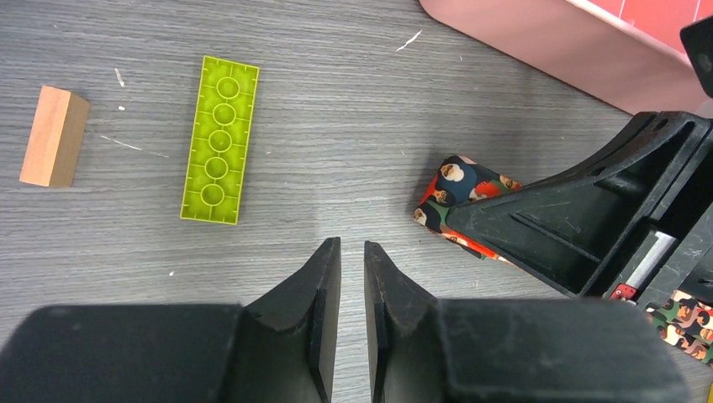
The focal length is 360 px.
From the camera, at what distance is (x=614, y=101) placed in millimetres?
292

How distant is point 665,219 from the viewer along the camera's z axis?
0.17 metres

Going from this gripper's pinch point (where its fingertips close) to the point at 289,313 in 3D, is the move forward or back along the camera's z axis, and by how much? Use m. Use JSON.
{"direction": "back", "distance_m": 0.075}

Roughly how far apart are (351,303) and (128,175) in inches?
6.32

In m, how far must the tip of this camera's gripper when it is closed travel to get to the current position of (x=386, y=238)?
0.11

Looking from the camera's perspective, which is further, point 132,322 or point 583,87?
point 583,87

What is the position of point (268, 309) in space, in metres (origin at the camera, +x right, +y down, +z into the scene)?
(-0.019, 0.023, 0.077)

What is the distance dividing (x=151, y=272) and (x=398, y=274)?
7.01 inches

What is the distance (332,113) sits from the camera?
244mm

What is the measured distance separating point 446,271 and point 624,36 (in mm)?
182

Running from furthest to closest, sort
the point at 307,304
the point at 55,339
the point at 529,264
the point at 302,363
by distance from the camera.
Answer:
1. the point at 529,264
2. the point at 307,304
3. the point at 302,363
4. the point at 55,339

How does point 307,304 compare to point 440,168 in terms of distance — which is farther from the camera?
point 440,168

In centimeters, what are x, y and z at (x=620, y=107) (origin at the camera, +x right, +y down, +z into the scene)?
(22.0, -7.9, 30.0)

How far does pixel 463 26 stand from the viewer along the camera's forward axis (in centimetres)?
25.4

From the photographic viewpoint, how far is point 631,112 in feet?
0.99

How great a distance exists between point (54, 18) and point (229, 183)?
0.431 feet

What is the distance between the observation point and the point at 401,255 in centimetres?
25.9

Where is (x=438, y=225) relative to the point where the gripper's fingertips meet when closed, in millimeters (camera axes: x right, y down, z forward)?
(56, -3, 87)

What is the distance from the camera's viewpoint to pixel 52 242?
20.3 centimetres

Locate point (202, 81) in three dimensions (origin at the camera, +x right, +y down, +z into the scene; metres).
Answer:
(-0.090, -0.071, 0.210)

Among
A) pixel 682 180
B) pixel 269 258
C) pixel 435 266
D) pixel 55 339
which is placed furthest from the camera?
pixel 435 266

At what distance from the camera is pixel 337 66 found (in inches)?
9.62

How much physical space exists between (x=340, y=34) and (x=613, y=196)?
190 mm

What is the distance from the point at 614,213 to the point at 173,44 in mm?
265

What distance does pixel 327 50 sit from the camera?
0.24 metres

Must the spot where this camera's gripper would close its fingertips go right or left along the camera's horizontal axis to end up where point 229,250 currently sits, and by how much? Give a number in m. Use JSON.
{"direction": "left", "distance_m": 0.077}
